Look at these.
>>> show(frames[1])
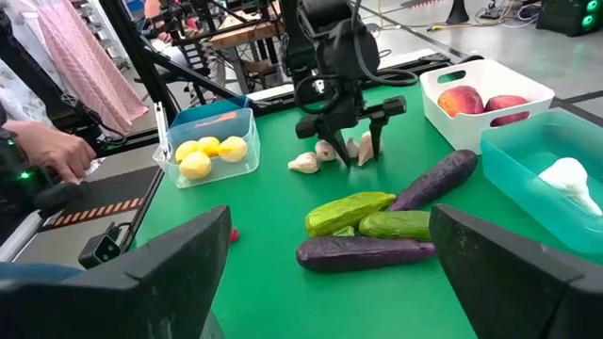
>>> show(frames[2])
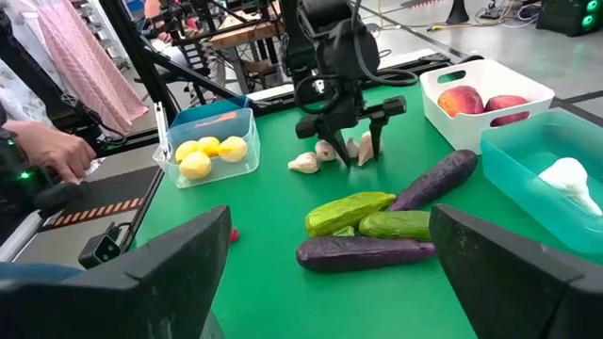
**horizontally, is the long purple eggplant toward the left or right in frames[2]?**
right

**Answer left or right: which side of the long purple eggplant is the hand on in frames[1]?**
left

